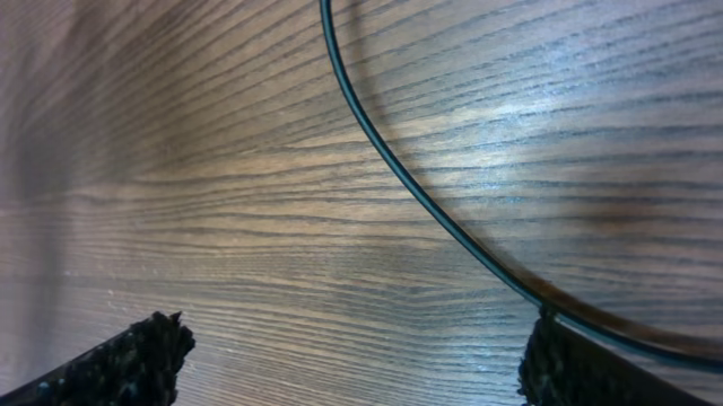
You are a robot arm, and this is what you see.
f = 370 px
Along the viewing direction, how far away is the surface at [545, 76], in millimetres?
130 mm

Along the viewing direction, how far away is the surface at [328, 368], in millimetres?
193 mm

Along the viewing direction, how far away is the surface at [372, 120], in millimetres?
164 mm

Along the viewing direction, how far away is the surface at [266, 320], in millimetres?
210 mm

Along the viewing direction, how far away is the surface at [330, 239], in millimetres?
182 mm

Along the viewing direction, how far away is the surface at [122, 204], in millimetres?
264 mm

